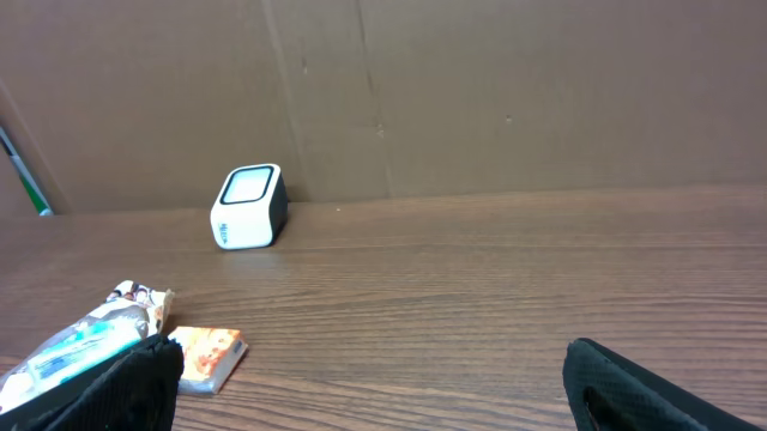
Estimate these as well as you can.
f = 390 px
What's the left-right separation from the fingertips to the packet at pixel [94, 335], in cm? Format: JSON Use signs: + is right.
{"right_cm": -25.0}
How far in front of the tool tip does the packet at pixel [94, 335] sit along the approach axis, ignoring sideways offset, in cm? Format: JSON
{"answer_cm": 18.6}
